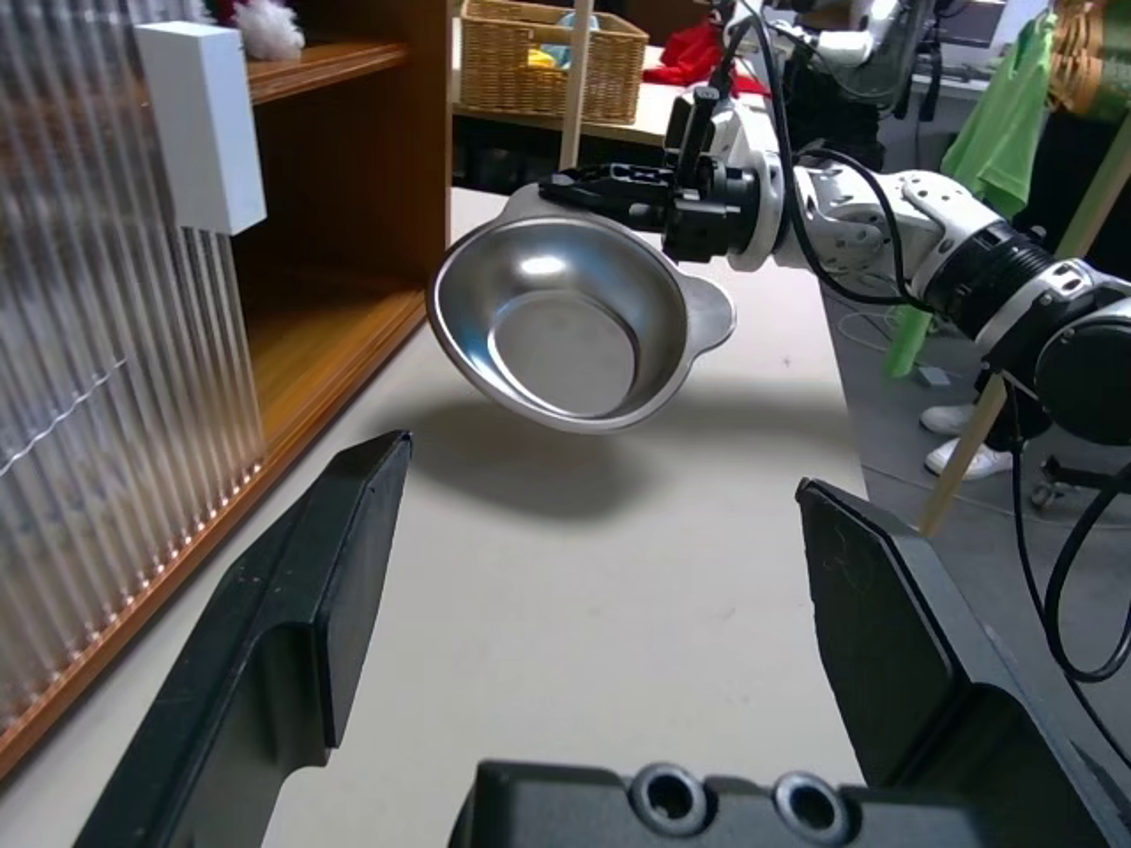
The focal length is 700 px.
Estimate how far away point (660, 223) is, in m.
0.386
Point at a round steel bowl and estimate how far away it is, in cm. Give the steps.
Pixel: (571, 322)
Edge pixels: (452, 246), (676, 388)
Apparent size = √((676 - 452)² + (388 - 246)²) = 265 px
Real size ≈ 13.6 cm
Depth = focal length × real size / apparent size = 700 × 13.6 / 265 = 35.9 cm
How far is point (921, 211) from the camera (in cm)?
37.8
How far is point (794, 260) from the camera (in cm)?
39.6
